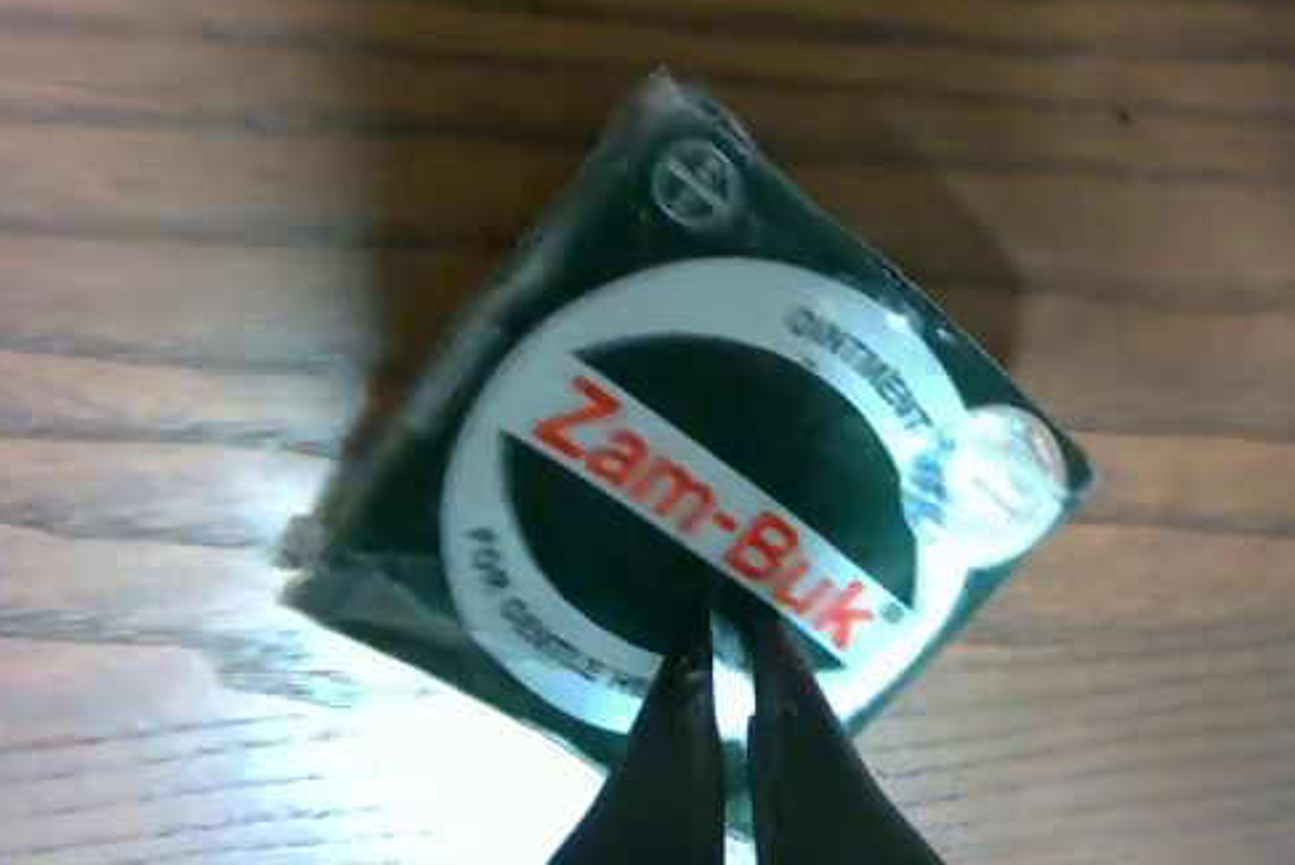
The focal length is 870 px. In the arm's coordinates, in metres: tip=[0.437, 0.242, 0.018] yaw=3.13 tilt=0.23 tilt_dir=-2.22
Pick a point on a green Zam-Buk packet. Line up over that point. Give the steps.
Green Zam-Buk packet: at (700, 507)
Where the gripper would land: (679, 592)
Gap right in the image ≈ 0.000 m
Gap up in the image ≈ 0.021 m
Image right, in the arm's axes = (cos(yaw), sin(yaw)) = (cos(3.13), sin(3.13)) = (-1.000, 0.012)
Image up, in the arm's axes = (-sin(yaw), cos(yaw)) = (-0.012, -1.000)
Move = gap right × image right + gap up × image up = 0.000 × (-1.000, 0.012) + 0.021 × (-0.012, -1.000) = (0.000, -0.021) m
Target = tip + move = (0.437, 0.242) + (0.000, -0.021) = (0.437, 0.221) m
Length of the move = √(0.000² + (-0.021)²) = 0.021 m
Already lined up (within 0.02 m)? 0.021 ≥ 0.02, so no
